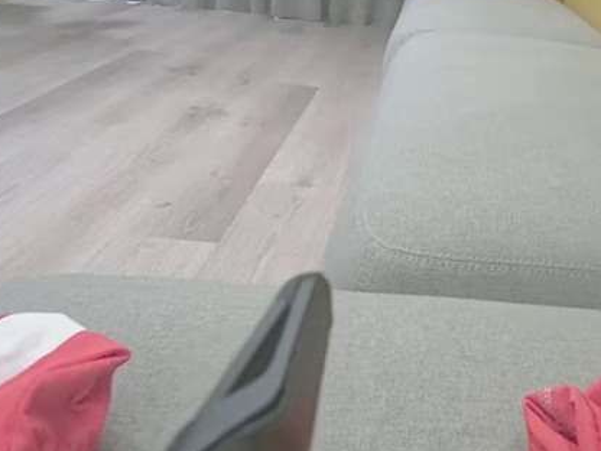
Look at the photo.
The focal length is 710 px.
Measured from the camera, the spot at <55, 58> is 8.6ft away.
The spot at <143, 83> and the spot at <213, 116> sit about 1.4ft from each other.
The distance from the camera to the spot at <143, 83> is 7.9ft.
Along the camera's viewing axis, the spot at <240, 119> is 6.8ft out.
